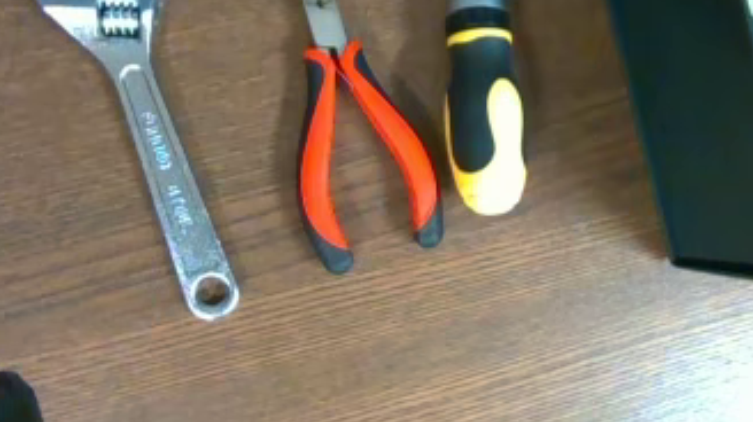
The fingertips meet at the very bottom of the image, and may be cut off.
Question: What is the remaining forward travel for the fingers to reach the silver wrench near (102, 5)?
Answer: 184 mm.

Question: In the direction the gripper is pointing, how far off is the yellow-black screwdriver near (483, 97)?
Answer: 179 mm.

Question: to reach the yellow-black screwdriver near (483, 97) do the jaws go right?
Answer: Yep.

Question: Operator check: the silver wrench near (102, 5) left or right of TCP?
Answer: Left.

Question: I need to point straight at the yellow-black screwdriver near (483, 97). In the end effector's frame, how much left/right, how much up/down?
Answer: Right by 13 mm / down by 28 mm.

